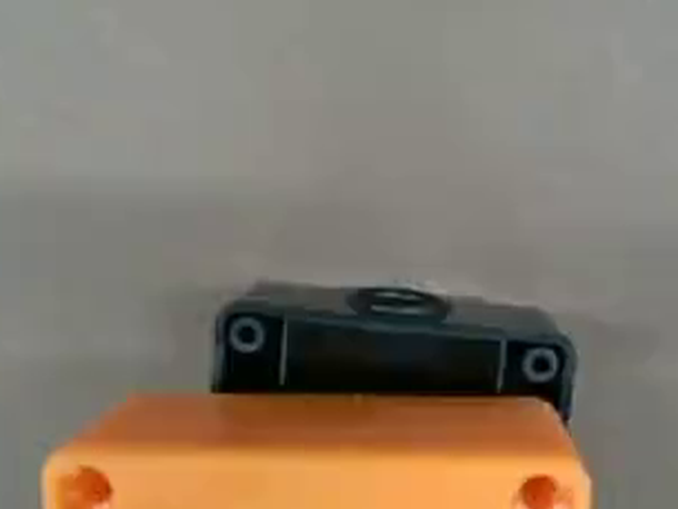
### Which is closer to where the photo was taken from, the flat black block at pixel column 390, row 345 or point column 112, row 261?
the flat black block at pixel column 390, row 345

### How far back from the lens is point column 561, row 170?
18.7 cm

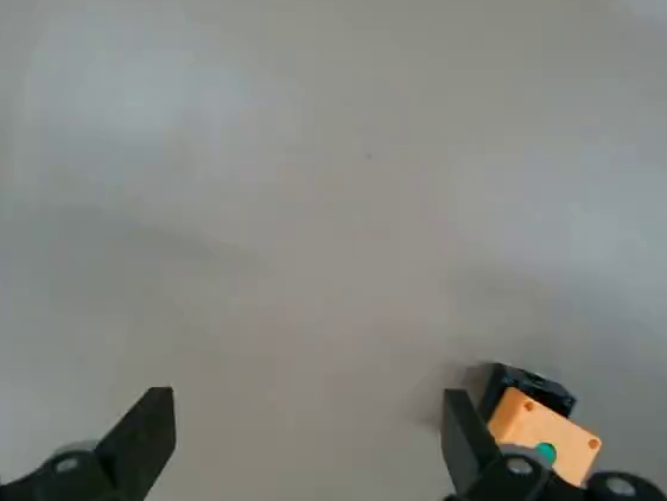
### Which is closer to where the photo was taken from, point column 322, row 465 or point column 145, row 476?
point column 145, row 476

### How far back from the lens is point column 368, row 303?
45.5 cm

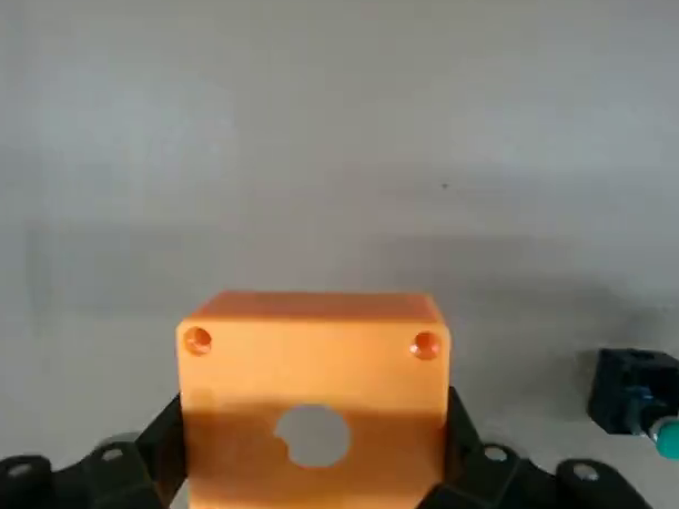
### Which is closer to where the photo was taken from, point column 301, row 332 or point column 81, row 340?
point column 301, row 332

### How far back from the lens is point column 436, row 108?
37.2 cm

